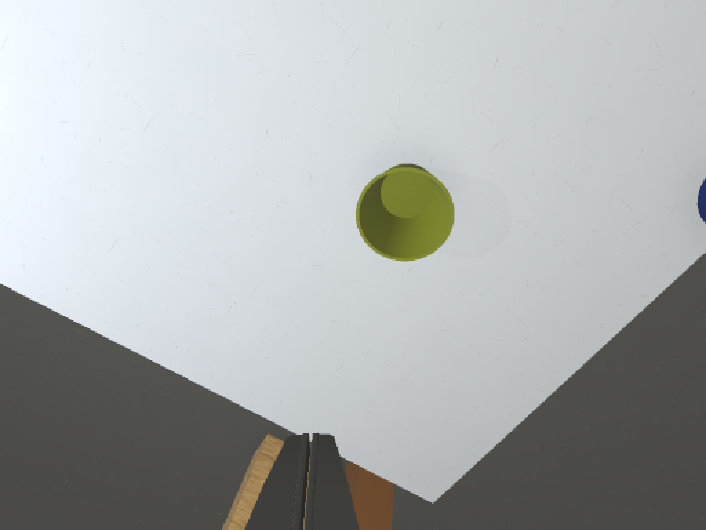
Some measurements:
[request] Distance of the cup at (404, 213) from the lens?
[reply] Approximately 17.5 inches
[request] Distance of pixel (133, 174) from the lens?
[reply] Approximately 18.6 inches
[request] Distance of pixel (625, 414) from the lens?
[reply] Approximately 53.0 inches
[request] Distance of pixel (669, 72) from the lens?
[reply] Approximately 14.2 inches
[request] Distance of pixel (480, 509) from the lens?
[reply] Approximately 64.3 inches
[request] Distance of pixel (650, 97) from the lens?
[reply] Approximately 14.6 inches
